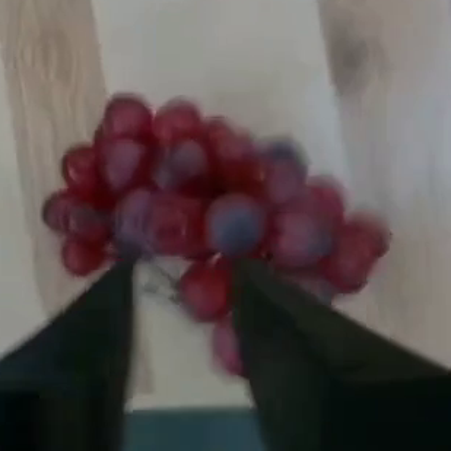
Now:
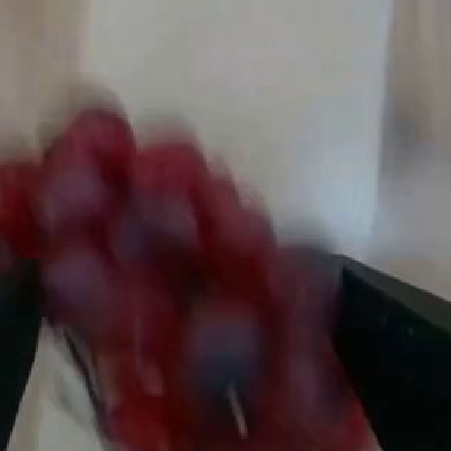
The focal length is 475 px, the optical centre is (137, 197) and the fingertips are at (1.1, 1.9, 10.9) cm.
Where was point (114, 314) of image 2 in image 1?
[167, 225]
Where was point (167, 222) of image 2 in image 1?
[184, 158]
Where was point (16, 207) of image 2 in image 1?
[89, 178]
